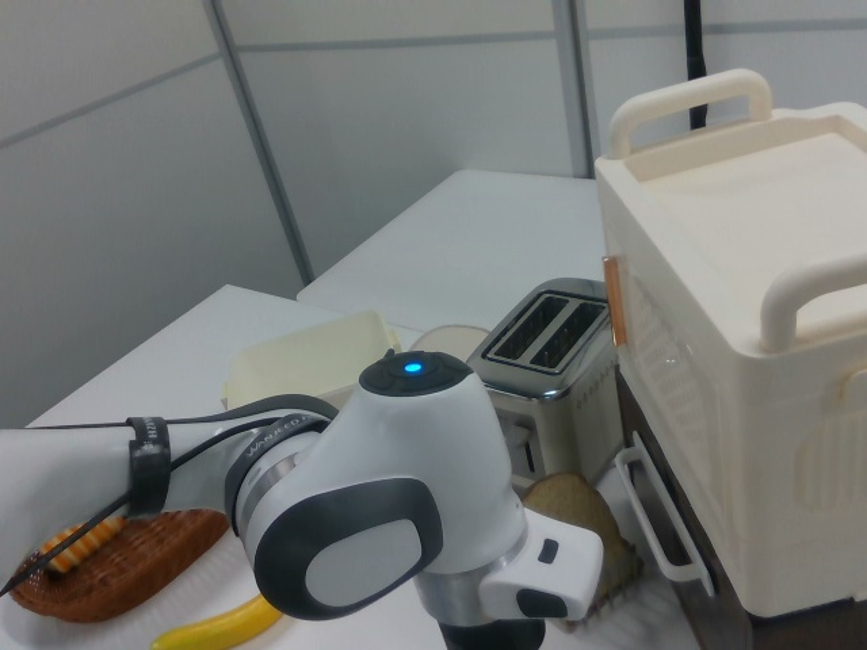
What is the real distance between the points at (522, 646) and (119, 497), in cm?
28.8
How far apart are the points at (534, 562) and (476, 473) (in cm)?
8.3
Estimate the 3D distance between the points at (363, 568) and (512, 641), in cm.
14.8
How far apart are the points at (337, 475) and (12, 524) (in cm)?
17.2
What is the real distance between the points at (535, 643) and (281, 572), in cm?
20.9
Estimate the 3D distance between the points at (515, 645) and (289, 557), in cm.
19.0
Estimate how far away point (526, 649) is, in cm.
56.9
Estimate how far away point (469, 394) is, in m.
0.49
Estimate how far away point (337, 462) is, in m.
0.48
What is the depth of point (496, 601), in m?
0.53
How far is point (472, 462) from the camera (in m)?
0.50
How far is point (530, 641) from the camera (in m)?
0.57
